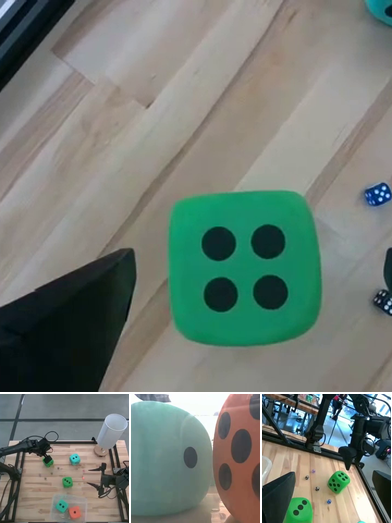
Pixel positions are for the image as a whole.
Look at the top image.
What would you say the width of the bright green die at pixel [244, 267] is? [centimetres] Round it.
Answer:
8 cm
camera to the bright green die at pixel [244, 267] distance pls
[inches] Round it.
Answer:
7 in
